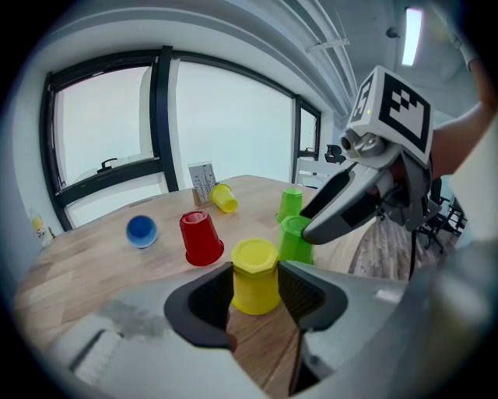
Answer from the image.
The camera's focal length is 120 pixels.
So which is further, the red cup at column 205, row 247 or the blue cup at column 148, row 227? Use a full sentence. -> Comparing how far the red cup at column 205, row 247 and the blue cup at column 148, row 227 are from the camera, the farther is the blue cup.
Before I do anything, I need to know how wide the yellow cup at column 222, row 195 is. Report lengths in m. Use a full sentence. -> In reality, the yellow cup at column 222, row 195 is 0.054m wide.
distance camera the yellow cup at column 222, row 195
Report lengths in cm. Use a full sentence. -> The depth of the yellow cup at column 222, row 195 is 32.7cm.
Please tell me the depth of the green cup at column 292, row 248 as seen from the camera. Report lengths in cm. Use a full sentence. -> The distance from the camera to the green cup at column 292, row 248 is 12.9cm.
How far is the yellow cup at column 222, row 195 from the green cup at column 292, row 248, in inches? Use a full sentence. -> The yellow cup at column 222, row 195 and the green cup at column 292, row 248 sit about 9.8in from each other.
